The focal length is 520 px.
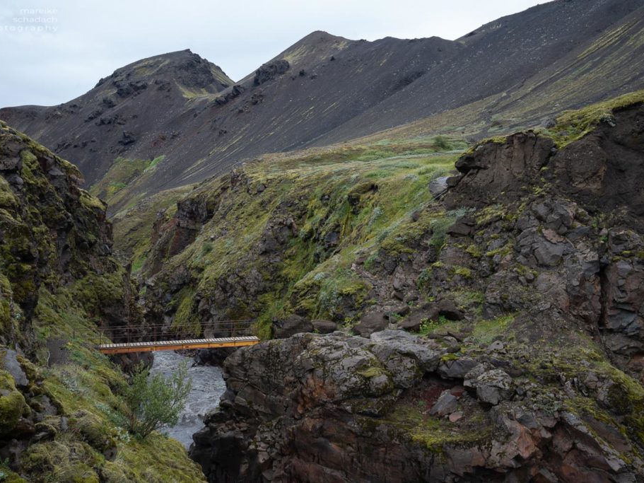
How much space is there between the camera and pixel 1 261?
17.5m

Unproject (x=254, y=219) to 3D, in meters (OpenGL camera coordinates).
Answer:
(-5.66, 1.83, -43.30)

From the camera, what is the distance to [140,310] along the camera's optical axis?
3670cm

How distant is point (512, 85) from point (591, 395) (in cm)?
6652

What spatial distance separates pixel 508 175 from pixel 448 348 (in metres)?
9.08

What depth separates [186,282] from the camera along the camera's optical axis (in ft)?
140

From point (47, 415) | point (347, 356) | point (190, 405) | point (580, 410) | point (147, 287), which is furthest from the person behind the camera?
point (147, 287)

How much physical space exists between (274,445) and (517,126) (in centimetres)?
4254

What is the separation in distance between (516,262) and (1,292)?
17.3 meters

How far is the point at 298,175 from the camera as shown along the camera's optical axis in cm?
4539

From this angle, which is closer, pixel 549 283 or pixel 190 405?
pixel 549 283

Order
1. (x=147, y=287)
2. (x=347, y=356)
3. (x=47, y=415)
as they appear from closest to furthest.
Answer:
(x=47, y=415) < (x=347, y=356) < (x=147, y=287)

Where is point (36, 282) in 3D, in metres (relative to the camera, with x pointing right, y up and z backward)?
(-10.81, -1.55, -19.58)

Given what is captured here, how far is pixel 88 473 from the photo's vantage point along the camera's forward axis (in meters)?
8.82

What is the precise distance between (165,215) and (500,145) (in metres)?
51.5

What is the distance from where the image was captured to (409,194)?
28.9 metres

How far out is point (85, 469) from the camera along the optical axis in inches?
348

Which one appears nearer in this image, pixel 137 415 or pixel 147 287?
pixel 137 415

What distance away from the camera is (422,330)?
62.8ft

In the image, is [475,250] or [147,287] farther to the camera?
[147,287]

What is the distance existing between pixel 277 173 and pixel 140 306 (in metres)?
17.6

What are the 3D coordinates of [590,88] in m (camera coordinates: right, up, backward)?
(28.10, 15.98, -54.63)

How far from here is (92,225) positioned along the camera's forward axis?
33.2 m
